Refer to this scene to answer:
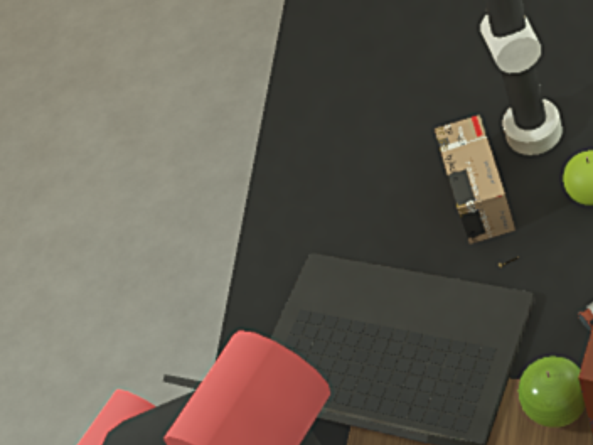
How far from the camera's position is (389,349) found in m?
1.520

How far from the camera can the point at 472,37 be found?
1.799 meters

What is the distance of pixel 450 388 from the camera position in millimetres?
1464

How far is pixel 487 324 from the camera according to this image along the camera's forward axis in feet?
4.916

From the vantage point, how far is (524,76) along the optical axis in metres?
1.542

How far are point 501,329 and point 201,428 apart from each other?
629mm

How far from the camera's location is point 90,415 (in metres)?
2.459

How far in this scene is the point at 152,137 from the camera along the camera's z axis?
2848 millimetres

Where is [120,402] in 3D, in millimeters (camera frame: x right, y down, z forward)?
(-163, 167, 1200)

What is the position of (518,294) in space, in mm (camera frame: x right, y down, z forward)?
(268, 88, 1509)

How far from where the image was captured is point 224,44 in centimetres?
295.6

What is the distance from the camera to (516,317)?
149.1cm

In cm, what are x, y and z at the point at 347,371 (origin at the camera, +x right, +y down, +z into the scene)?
(6.2, 18.0, 152.2)
